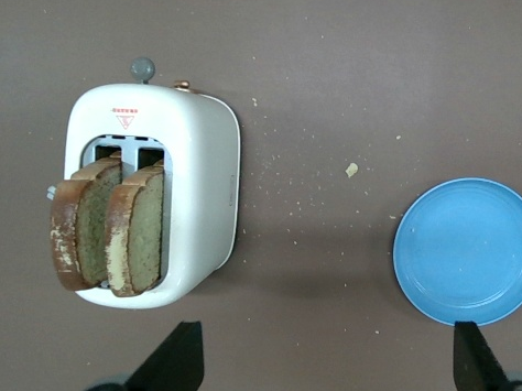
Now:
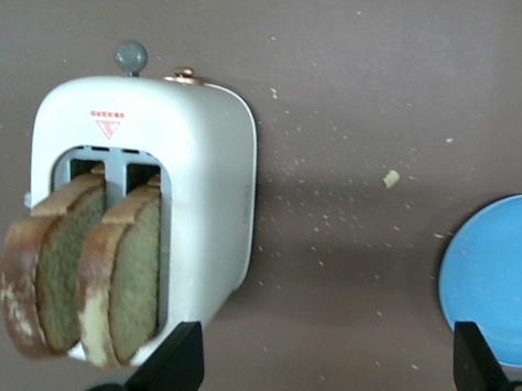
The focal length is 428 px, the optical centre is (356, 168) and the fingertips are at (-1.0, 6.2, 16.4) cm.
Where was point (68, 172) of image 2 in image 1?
[93, 155]
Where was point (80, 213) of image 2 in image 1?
[104, 182]
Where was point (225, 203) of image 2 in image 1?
[213, 183]
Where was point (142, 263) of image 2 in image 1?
[150, 221]
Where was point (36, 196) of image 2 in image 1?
[70, 171]
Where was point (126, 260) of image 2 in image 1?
[139, 213]
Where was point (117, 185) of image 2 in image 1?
[130, 165]
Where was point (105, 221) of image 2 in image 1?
[124, 184]
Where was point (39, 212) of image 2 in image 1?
[75, 178]
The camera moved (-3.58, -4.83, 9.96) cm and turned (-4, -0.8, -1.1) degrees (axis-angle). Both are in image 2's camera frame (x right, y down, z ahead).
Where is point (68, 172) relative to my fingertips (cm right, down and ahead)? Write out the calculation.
Match in image 1: (93, 155)
Lens distortion: small
Without the rotation = (93, 155) rotated by (4, 0.8, 1.1) degrees = (100, 120)
Parallax in y = 120 - 172 = -52 px
Pixels from centre = 120 - 168 = -48 px
Depth = (focal length * move down - pixels from centre * move ahead) / parallax = (428 * (-4.83) - (-48) * 9.96) / (-52) = (-2067.24 - (-478.08)) / (-52) = -1589.16 / (-52) = 30.6 cm
Right of the camera ≈ -20.8 cm
Down from the camera ≈ 0.3 cm
From the fingertips = (right, down, depth) - fingertips = (-20.8, 0.3, 30.6) - (-1.0, 6.2, 16.4) = (-19.8, -5.9, 14.2) cm
Between the fingers? no
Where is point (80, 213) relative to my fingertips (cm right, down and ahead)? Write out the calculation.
Match in image 1: (104, 182)
Lens distortion: small
Without the rotation = (104, 182) rotated by (4, 0.8, 1.1) degrees = (112, 147)
Parallax in y = 147 - 213 = -66 px
Pixels from centre = 147 - 168 = -21 px
Depth = (focal length * move down - pixels from centre * move ahead) / parallax = (428 * (-4.83) - (-21) * 9.96) / (-66) = (-2067.24 - (-209.16)) / (-66) = -1858.08 / (-66) = 28.2 cm
Right of the camera ≈ -18.4 cm
Down from the camera ≈ 3.0 cm
From the fingertips = (right, down, depth) - fingertips = (-18.4, 3.0, 28.2) - (-1.0, 6.2, 16.4) = (-17.4, -3.2, 11.8) cm
Between the fingers? no
